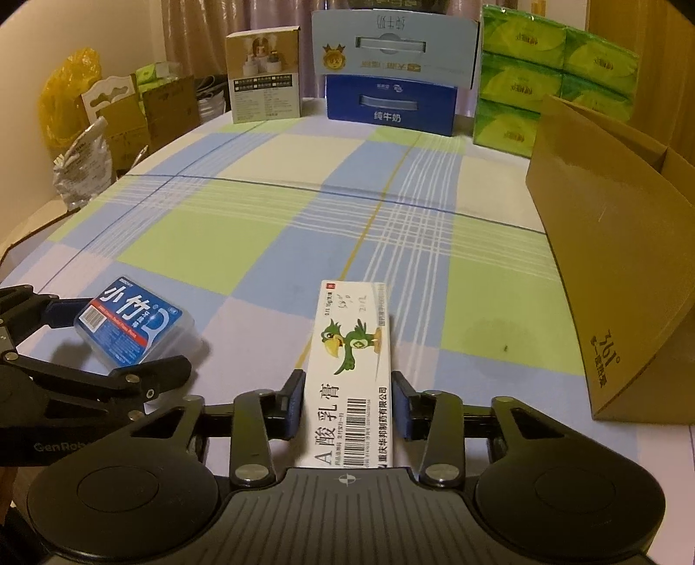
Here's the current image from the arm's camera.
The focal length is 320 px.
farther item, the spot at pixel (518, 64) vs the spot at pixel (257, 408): spot at pixel (518, 64)
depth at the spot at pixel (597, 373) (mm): 155
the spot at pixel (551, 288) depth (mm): 233
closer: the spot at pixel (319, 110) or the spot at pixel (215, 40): spot at pixel (319, 110)
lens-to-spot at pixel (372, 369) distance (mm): 137
